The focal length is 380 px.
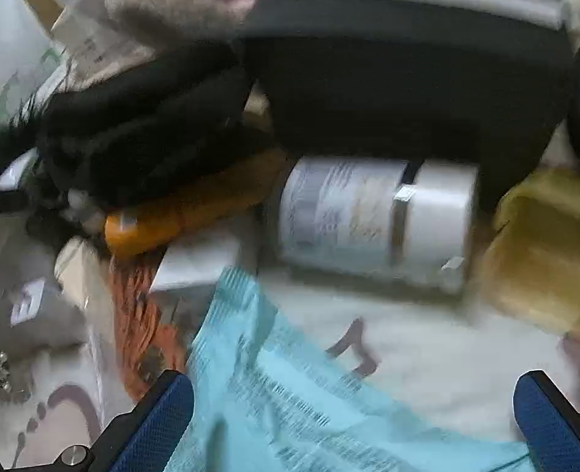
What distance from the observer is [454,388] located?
0.118m

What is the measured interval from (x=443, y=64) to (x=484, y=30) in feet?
0.058

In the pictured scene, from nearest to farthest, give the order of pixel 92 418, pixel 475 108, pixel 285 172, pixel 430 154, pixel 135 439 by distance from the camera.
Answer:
pixel 135 439 → pixel 475 108 → pixel 430 154 → pixel 285 172 → pixel 92 418

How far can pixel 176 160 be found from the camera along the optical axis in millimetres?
158

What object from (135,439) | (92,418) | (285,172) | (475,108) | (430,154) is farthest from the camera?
(92,418)

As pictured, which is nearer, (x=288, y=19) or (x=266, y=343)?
(x=288, y=19)

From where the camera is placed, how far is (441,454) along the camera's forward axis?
8.7 centimetres

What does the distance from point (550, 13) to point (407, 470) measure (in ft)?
0.502

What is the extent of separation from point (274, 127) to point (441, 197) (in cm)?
7.3

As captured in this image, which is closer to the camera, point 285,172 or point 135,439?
point 135,439

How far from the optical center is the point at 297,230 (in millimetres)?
145

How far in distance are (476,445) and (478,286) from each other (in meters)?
0.067

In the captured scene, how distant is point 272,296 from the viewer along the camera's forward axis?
171 mm

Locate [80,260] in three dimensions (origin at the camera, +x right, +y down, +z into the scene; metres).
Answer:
(-0.146, 0.014, 0.233)

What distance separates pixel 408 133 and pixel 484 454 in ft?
0.354

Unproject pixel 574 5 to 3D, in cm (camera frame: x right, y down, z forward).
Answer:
(24.3, -22.3, 22.4)

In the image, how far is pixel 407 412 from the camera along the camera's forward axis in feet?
0.380

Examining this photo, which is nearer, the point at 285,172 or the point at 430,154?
the point at 430,154

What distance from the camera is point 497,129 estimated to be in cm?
10.7

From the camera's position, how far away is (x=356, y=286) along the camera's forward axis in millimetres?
157

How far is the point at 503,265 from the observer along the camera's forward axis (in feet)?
0.419

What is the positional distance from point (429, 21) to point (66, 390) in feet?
0.847

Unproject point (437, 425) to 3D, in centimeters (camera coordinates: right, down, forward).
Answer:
(5.0, 6.6, 11.3)
